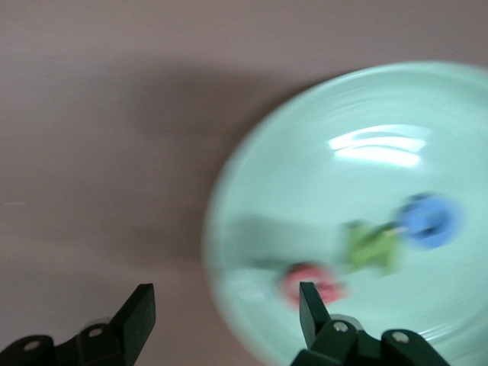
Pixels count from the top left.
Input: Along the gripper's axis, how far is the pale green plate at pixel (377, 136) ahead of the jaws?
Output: 14 mm.
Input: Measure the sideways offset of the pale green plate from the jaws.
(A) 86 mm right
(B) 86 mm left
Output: (A) 86 mm right
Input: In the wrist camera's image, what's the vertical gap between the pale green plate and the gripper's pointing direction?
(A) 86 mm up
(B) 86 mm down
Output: (A) 86 mm up
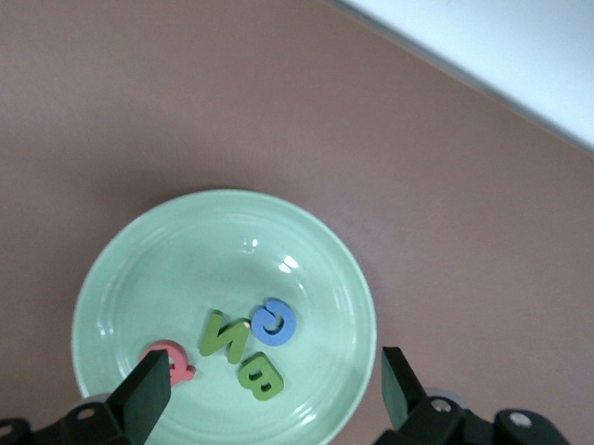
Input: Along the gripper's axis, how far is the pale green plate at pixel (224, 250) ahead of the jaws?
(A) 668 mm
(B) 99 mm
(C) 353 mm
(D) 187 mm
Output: (B) 99 mm
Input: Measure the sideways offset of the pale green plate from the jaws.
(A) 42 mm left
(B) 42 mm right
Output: (A) 42 mm left
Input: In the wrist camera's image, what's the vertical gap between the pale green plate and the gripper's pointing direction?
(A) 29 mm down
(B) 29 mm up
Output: (B) 29 mm up
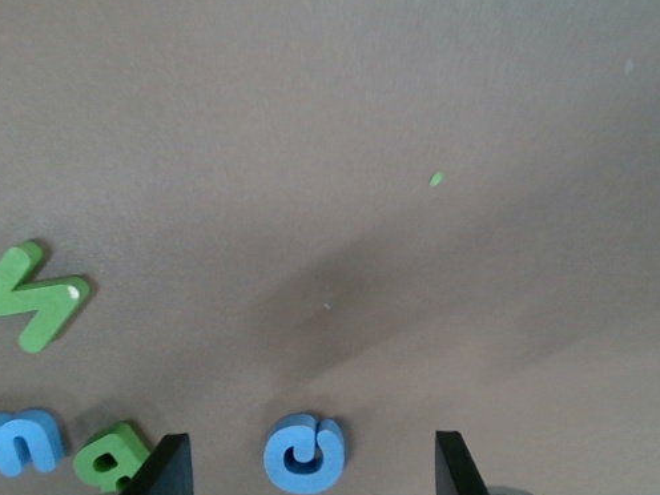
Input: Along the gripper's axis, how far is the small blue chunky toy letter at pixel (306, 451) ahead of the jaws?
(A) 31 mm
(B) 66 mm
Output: (A) 31 mm
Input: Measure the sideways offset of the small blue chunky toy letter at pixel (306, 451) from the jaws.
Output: 4 mm left.
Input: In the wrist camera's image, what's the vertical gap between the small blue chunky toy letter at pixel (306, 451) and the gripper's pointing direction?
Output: 16 mm down.
